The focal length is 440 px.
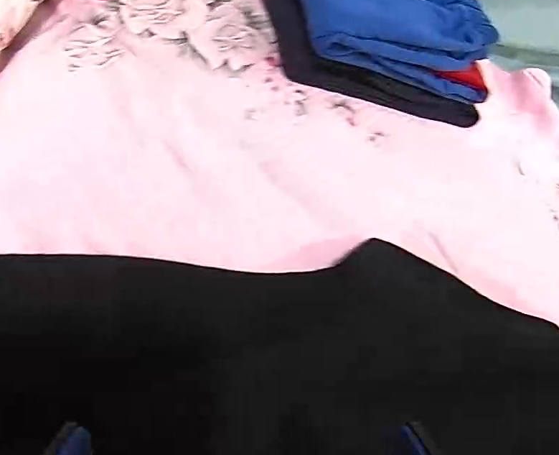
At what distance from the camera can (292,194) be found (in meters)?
0.290

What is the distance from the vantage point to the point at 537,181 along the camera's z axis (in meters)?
0.487

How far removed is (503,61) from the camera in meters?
0.615

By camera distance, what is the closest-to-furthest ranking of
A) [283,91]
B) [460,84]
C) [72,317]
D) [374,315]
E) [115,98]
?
[72,317]
[374,315]
[115,98]
[283,91]
[460,84]

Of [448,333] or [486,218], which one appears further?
[486,218]

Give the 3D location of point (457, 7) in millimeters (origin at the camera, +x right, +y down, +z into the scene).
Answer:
(192, -243, 406)

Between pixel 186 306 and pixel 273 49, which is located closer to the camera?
pixel 186 306

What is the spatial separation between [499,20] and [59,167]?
0.649 m

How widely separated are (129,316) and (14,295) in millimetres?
51

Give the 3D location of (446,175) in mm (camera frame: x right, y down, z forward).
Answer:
(155, -52, 389)

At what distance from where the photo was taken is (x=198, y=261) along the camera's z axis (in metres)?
0.232

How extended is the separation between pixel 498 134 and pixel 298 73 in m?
0.276

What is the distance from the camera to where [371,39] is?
346 mm

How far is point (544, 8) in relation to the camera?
548 millimetres

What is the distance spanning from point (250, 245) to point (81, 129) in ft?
0.433

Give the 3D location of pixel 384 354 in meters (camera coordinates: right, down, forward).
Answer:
(0.054, 0.062, 0.212)

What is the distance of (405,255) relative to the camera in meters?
0.271

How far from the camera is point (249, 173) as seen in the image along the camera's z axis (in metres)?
0.287

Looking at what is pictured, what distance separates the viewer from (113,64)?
30.7cm

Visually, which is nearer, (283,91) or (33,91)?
(33,91)

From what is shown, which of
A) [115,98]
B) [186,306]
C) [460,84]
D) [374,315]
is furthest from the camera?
[460,84]

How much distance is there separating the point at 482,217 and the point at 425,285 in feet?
0.524

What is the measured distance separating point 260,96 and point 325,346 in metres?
0.218
